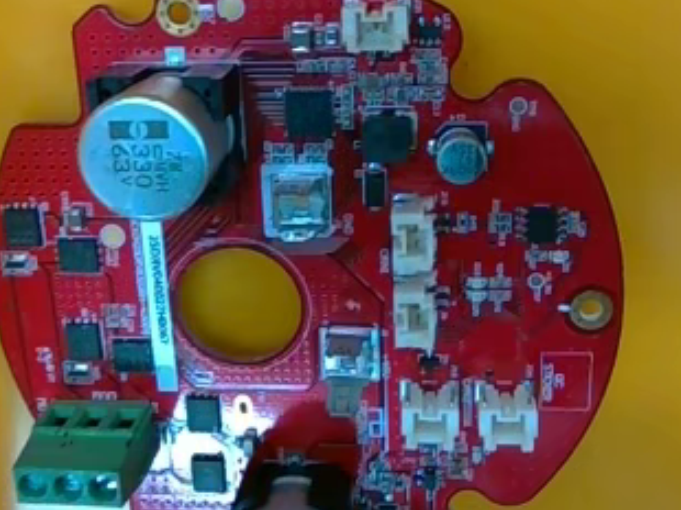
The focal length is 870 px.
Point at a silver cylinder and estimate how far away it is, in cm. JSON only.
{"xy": [148, 150], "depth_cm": 10.1}
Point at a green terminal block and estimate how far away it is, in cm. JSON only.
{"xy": [69, 451], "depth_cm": 12.0}
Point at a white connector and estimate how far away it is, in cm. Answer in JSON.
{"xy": [515, 418], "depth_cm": 12.3}
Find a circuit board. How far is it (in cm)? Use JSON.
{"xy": [449, 291], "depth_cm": 12.1}
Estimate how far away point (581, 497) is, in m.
0.149
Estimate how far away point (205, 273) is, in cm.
12.5
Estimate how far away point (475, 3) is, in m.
0.124
